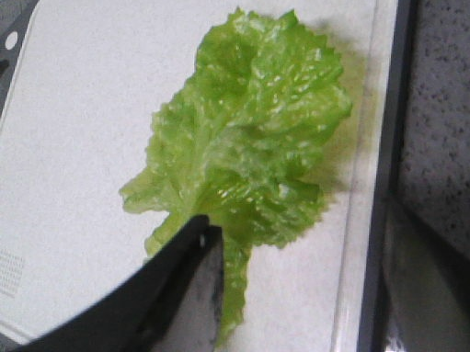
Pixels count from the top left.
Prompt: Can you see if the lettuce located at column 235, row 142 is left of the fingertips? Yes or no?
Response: yes

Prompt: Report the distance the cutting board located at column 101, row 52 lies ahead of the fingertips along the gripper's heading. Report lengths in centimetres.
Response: 19.4 centimetres

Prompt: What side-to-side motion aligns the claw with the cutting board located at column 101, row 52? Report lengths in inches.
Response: left by 5.0 inches

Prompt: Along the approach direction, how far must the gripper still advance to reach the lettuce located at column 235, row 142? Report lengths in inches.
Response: 2.8 inches

